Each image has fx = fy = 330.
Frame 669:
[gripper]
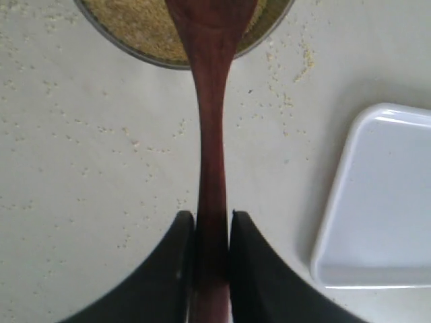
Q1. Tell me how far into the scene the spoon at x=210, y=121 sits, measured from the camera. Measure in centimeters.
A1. Judging by eye, the spoon at x=210, y=121 is 11.2 cm from the camera.

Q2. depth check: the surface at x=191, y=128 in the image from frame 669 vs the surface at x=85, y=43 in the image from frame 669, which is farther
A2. Between the surface at x=191, y=128 in the image from frame 669 and the surface at x=85, y=43 in the image from frame 669, the one lying at greater depth is the surface at x=191, y=128 in the image from frame 669.

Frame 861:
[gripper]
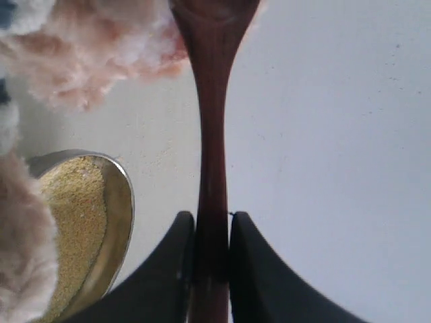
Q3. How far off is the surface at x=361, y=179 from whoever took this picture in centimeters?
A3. The distance between the lens and the surface at x=361, y=179 is 49.3 cm.

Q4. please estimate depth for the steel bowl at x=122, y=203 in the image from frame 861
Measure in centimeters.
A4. The steel bowl at x=122, y=203 in the image from frame 861 has a depth from the camera of 30.1 cm.

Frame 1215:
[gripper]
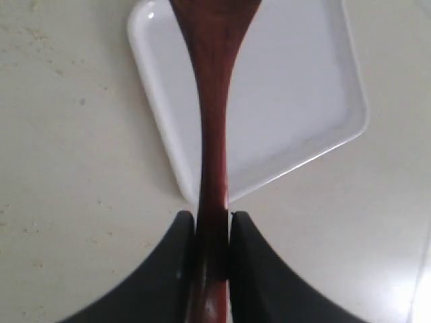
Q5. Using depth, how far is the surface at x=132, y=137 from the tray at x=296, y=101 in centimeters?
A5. The estimated distance from the tray at x=296, y=101 to the surface at x=132, y=137 is 18.7 cm.

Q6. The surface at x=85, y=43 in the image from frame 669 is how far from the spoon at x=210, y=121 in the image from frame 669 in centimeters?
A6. In the real scene, the spoon at x=210, y=121 in the image from frame 669 and the surface at x=85, y=43 in the image from frame 669 are separated by 16.5 cm, point to point.

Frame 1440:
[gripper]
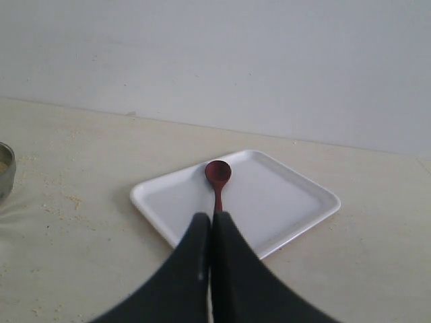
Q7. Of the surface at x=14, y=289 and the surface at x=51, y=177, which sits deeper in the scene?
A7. Of the surface at x=14, y=289 and the surface at x=51, y=177, the more distant from the viewpoint is the surface at x=51, y=177.

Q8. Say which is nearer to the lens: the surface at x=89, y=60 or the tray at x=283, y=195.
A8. Out of the surface at x=89, y=60 and the tray at x=283, y=195, closest to the camera is the tray at x=283, y=195.

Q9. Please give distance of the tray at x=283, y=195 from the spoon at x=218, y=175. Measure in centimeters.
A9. Between the tray at x=283, y=195 and the spoon at x=218, y=175, the distance is 10.3 cm.

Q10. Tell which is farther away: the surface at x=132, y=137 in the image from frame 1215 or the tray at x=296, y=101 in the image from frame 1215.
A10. Measured from the camera, the farther of the surface at x=132, y=137 in the image from frame 1215 and the tray at x=296, y=101 in the image from frame 1215 is the tray at x=296, y=101 in the image from frame 1215.

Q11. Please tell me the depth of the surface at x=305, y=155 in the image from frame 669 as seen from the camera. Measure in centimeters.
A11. The depth at the surface at x=305, y=155 in the image from frame 669 is 30.6 cm.

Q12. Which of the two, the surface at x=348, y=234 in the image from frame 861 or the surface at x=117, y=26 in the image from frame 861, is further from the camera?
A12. Of the pair the surface at x=348, y=234 in the image from frame 861 and the surface at x=117, y=26 in the image from frame 861, the one farther out is the surface at x=348, y=234 in the image from frame 861.

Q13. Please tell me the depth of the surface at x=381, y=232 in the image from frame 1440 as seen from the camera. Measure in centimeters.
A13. The camera is separated from the surface at x=381, y=232 in the image from frame 1440 by 45.9 cm.

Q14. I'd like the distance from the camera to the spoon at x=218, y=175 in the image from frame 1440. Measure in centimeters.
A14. Relative to the camera, the spoon at x=218, y=175 in the image from frame 1440 sits at a depth of 51.7 cm.

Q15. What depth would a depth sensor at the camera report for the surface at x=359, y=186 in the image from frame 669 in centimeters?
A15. The surface at x=359, y=186 in the image from frame 669 sits 32.9 cm from the camera.

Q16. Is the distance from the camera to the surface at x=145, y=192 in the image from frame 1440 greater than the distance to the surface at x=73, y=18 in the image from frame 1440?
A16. No

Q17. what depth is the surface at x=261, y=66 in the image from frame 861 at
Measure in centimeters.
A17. Judging by eye, the surface at x=261, y=66 in the image from frame 861 is 50.1 cm from the camera.

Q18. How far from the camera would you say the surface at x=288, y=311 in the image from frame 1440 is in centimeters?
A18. The distance from the camera to the surface at x=288, y=311 in the image from frame 1440 is 6.3 cm.

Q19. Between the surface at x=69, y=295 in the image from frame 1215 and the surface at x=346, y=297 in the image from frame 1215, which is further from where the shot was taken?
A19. Of the two, the surface at x=346, y=297 in the image from frame 1215 and the surface at x=69, y=295 in the image from frame 1215, the farther is the surface at x=346, y=297 in the image from frame 1215.

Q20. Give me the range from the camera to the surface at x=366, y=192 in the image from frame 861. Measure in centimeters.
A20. The surface at x=366, y=192 in the image from frame 861 has a depth from the camera of 49.5 cm.

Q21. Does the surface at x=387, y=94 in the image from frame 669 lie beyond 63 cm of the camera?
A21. No

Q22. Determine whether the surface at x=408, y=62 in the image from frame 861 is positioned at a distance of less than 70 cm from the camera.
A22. Yes

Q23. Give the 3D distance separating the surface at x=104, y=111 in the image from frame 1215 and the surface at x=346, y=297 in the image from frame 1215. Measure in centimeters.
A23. Taking depth into account, the surface at x=104, y=111 in the image from frame 1215 and the surface at x=346, y=297 in the image from frame 1215 are 35.6 cm apart.

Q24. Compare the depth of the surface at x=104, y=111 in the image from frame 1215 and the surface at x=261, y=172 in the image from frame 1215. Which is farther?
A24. Of the two, the surface at x=104, y=111 in the image from frame 1215 and the surface at x=261, y=172 in the image from frame 1215, the farther is the surface at x=261, y=172 in the image from frame 1215.

